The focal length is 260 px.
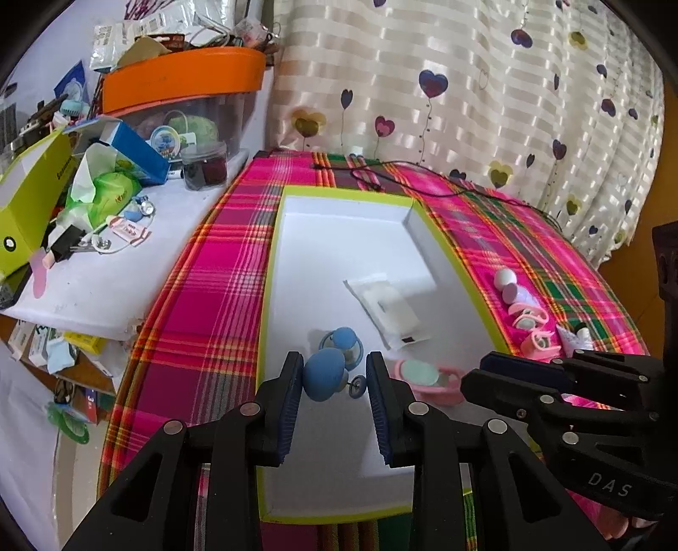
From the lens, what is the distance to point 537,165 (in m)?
0.517

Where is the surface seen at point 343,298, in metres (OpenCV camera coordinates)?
(0.005, 0.005, 0.200)

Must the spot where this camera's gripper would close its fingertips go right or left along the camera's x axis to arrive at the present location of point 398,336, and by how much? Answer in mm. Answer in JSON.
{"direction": "right", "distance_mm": 42}

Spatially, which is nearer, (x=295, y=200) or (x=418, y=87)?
(x=295, y=200)

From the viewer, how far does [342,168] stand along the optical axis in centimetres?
43.2

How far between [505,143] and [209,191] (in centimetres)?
67.9

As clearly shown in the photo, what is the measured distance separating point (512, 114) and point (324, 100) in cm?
47.1

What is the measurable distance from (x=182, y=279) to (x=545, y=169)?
90.8cm

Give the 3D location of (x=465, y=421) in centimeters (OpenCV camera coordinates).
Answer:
(8.2, 8.3, 13.8)

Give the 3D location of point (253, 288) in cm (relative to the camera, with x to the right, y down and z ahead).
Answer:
(-6.5, -0.2, 19.7)

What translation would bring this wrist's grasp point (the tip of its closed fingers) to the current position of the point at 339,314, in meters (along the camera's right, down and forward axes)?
(0.002, -0.018, 0.057)

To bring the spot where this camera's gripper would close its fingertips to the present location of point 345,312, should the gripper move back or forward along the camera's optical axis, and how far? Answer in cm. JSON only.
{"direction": "forward", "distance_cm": 6.0}

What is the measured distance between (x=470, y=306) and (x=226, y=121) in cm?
45.5

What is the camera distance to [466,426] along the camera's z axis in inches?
2.75

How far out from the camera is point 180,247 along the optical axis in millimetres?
226

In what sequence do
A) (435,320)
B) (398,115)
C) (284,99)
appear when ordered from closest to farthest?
(435,320) → (284,99) → (398,115)

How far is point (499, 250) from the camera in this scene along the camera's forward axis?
308 millimetres

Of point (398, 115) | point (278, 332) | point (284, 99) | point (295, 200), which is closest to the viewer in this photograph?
point (278, 332)

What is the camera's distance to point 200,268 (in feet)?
0.669

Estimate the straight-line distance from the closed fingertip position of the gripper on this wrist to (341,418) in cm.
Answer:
3.6

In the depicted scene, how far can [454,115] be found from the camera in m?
0.433

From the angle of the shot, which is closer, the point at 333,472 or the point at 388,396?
the point at 388,396

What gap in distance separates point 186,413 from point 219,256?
0.142 metres

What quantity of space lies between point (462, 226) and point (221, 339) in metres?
0.333

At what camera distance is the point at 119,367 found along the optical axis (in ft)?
0.437

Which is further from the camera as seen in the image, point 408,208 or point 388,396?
point 408,208

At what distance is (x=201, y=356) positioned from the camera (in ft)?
0.488
